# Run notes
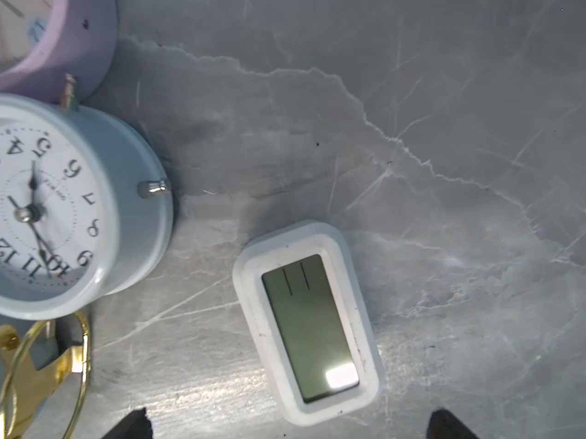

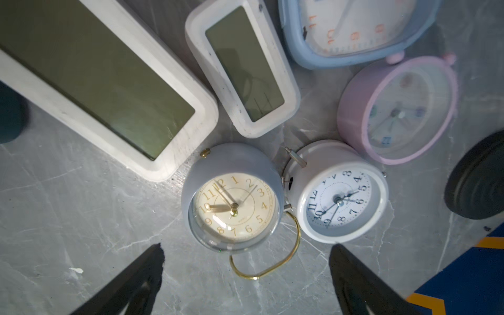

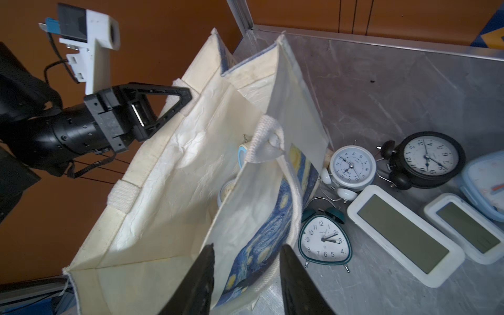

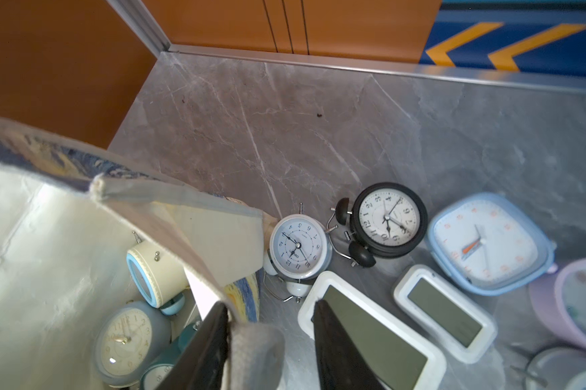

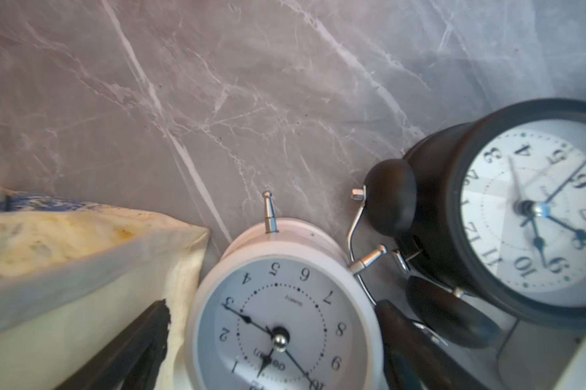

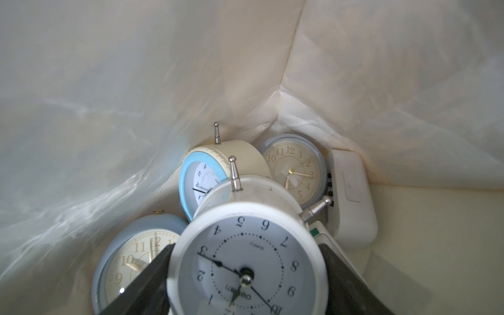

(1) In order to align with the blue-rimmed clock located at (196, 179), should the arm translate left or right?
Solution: left
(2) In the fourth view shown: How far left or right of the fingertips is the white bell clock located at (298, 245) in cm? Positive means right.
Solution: +3
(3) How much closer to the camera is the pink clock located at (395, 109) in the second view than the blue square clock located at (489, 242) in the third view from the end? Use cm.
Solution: 9
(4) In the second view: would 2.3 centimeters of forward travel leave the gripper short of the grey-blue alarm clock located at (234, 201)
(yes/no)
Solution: Yes
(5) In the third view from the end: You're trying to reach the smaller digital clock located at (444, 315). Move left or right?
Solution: right
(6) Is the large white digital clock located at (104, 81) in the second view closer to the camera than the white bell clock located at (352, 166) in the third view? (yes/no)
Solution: Yes
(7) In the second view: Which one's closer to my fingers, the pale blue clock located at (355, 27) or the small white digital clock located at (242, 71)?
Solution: small white digital clock
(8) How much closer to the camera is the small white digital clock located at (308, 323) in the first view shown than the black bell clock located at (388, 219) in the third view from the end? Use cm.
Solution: 13
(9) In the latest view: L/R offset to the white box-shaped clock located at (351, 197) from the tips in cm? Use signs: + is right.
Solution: +10
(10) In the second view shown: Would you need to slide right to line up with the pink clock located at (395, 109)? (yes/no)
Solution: Yes
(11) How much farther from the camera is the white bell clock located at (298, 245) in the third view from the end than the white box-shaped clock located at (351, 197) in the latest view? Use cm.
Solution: 13
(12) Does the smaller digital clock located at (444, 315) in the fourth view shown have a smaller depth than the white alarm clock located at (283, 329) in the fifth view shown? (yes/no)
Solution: No
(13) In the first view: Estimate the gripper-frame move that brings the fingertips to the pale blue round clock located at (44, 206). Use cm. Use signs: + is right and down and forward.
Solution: (-10, -5, +6)
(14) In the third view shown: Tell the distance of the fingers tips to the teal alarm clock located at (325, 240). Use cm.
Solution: 27
